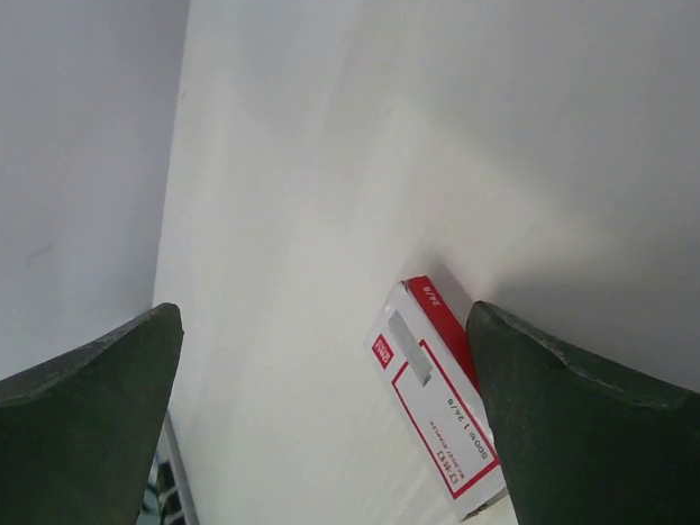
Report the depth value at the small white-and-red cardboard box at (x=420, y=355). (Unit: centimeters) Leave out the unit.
15.7

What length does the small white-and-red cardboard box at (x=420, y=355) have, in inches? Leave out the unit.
2.7

